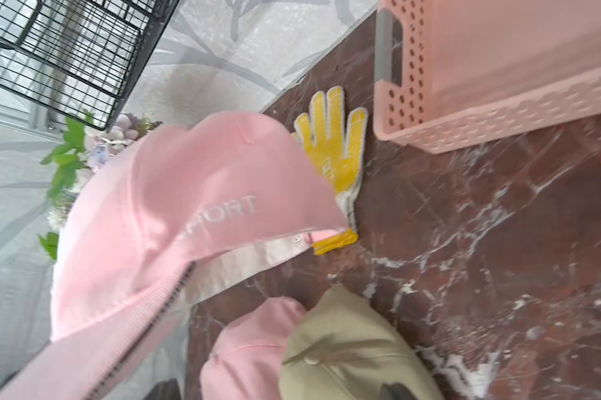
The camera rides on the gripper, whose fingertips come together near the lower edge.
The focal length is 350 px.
Along the approach direction, how far must the gripper still advance to reach the pink basket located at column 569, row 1?
(A) 17.4 centimeters
(B) 27.8 centimeters
(C) 71.0 centimeters
(D) 44.4 centimeters
-> (B) 27.8 centimeters
Operator question: how far should I jog the arm left/right and up/down to center on the pink basket?
(A) 24.9 centimeters left and 9.4 centimeters up
(B) 24.9 centimeters right and 9.4 centimeters up
(C) 24.9 centimeters left and 9.4 centimeters down
(D) 24.9 centimeters right and 9.4 centimeters down
-> (B) 24.9 centimeters right and 9.4 centimeters up
